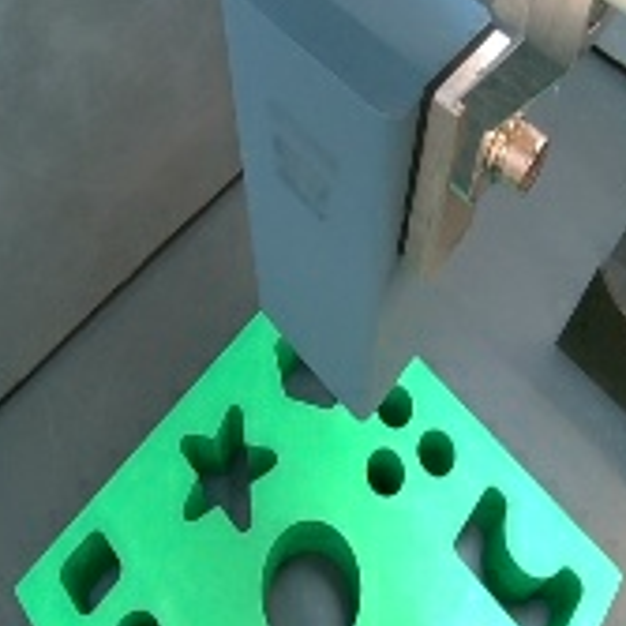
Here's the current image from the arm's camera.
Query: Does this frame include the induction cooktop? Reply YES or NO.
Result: NO
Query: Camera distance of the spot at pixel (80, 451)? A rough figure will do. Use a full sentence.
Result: The spot at pixel (80, 451) is at a depth of 388 millimetres.
